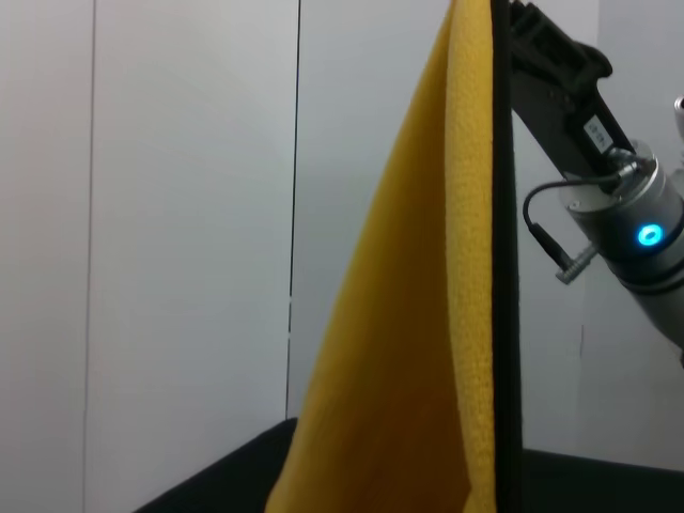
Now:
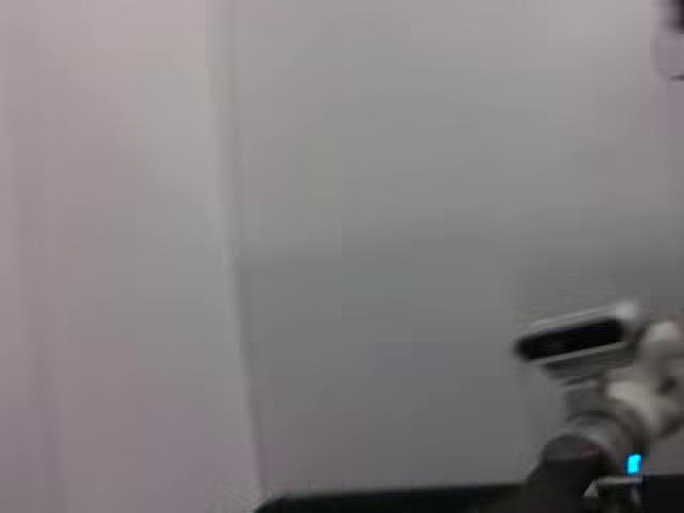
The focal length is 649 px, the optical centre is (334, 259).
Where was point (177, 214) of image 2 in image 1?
[210, 121]
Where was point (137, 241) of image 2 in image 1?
[164, 139]
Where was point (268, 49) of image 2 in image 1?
out of view
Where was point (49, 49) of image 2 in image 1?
out of view
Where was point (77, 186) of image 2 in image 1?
[107, 65]
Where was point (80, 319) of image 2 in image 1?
[94, 208]
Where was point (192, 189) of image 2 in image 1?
[229, 98]
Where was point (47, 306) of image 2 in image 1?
[59, 186]
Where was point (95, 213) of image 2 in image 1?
[123, 99]
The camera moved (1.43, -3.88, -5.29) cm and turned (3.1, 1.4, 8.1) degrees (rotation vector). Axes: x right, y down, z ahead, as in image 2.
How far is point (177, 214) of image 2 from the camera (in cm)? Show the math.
Same point in image 1: (210, 121)
Lens distortion: small
Without the rotation = (210, 121) rotated by (-3.1, -1.4, -8.1) degrees = (179, 176)
Shift in y = 176 - 214 = -38 px
Pixels from centre = 176 - 259 = -83 px
Depth = (focal length * move down - pixels from centre * move ahead) / shift = (649 * (-3.88) - (-83) * (-5.29)) / (-38) = (-2518.12 - 439.07) / (-38) = -2957.19 / (-38) = 77.8 cm
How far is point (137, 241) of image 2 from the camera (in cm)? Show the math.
Same point in image 1: (164, 139)
Lens distortion: small
Without the rotation = (164, 139) rotated by (-3.1, -1.4, -8.1) degrees = (136, 200)
Shift in y = 200 - 241 = -41 px
Pixels from centre = 200 - 259 = -59 px
Depth = (focal length * move down - pixels from centre * move ahead) / shift = (649 * (-3.88) - (-59) * (-5.29)) / (-41) = (-2518.12 - 312.11) / (-41) = -2830.23 / (-41) = 69.0 cm
